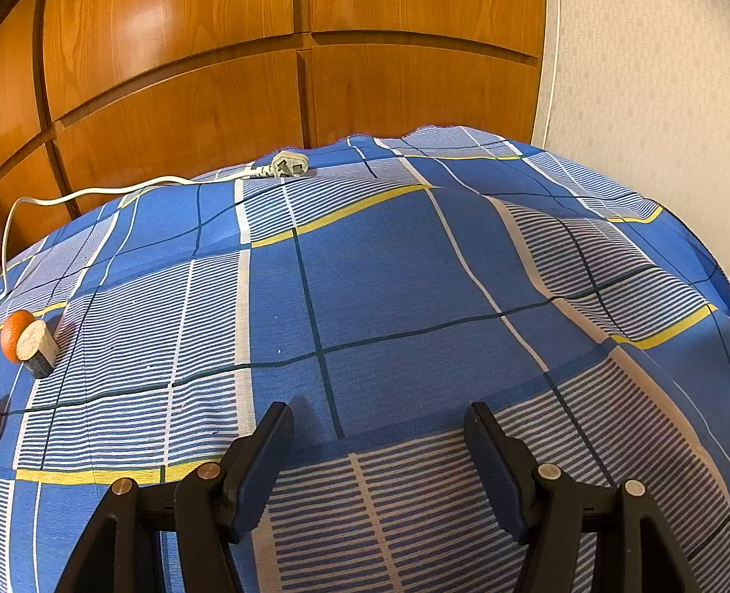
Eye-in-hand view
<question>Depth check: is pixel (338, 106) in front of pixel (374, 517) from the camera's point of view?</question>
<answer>no</answer>
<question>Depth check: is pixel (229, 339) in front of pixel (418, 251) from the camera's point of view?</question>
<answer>yes</answer>
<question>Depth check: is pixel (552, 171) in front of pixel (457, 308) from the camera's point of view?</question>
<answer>no</answer>
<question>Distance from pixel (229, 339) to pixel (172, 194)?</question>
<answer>The Euclidean distance from pixel (172, 194) to pixel (229, 339) measures 21.2 cm.</answer>
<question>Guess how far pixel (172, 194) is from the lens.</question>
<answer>Pixel (172, 194) is at a depth of 26.7 cm.</answer>
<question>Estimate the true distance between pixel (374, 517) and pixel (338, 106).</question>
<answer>A straight line from pixel (374, 517) to pixel (338, 106) would be 44.0 cm long.</answer>
